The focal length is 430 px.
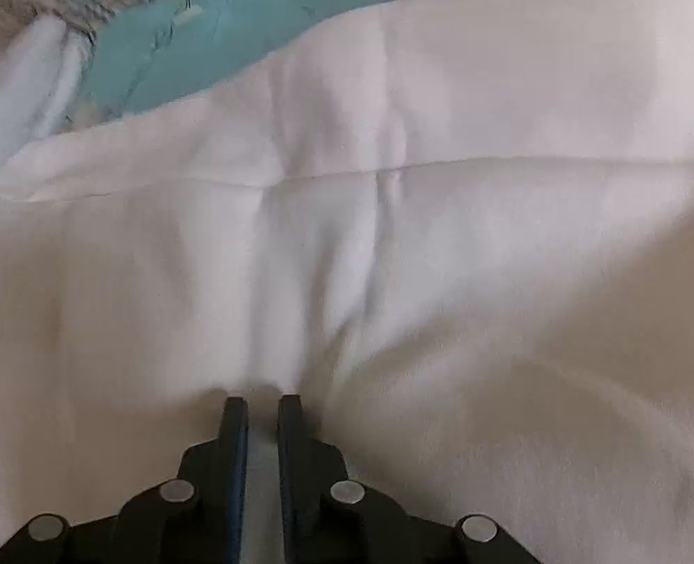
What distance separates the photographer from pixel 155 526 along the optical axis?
64mm

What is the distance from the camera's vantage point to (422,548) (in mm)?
71

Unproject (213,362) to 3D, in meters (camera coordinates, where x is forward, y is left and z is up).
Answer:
(0.133, 0.043, -0.026)

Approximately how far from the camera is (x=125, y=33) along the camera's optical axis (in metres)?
0.362

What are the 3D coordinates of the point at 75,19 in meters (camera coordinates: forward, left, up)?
(0.377, 0.311, 0.333)

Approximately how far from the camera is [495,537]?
0.069 m

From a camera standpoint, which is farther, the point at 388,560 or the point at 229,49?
the point at 229,49

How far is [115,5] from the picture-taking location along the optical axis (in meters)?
0.366

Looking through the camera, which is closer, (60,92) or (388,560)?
(388,560)

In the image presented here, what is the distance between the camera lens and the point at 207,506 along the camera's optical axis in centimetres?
7.5

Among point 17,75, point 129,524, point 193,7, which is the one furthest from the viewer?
point 17,75

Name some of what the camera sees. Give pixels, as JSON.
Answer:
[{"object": "white garment", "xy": [407, 232]}]

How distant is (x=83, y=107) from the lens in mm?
357

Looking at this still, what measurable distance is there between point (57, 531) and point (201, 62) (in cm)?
30.8

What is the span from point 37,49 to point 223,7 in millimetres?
286

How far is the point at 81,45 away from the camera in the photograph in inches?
16.04

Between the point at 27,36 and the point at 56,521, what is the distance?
1.957 ft

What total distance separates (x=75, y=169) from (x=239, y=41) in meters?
0.147
